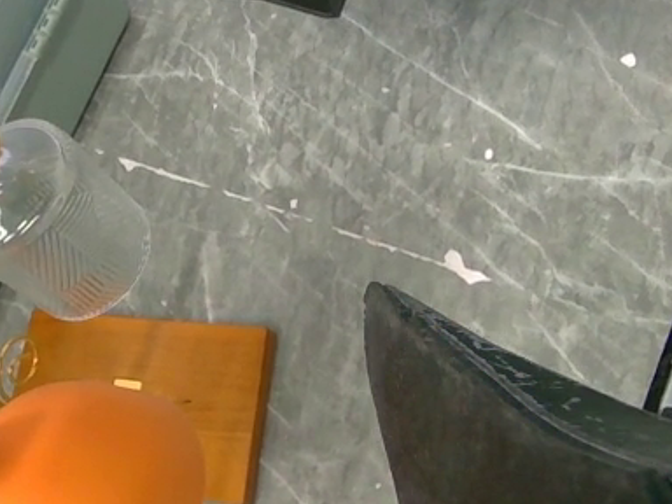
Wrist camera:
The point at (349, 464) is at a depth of 51.2 centimetres.
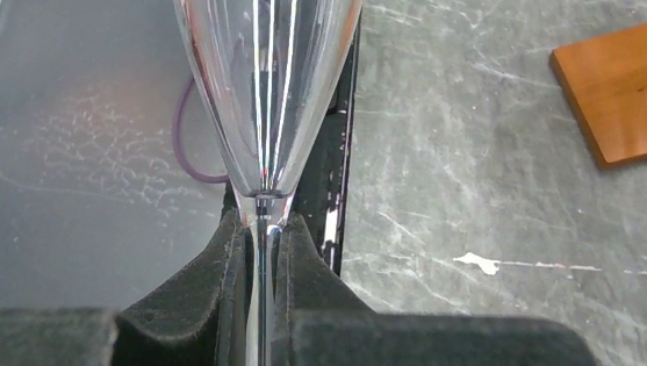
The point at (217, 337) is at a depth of 6.1 centimetres.
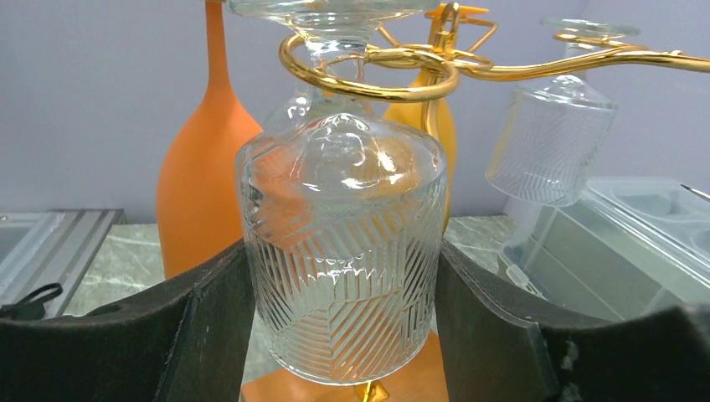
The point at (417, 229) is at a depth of 9.9 centimetres.
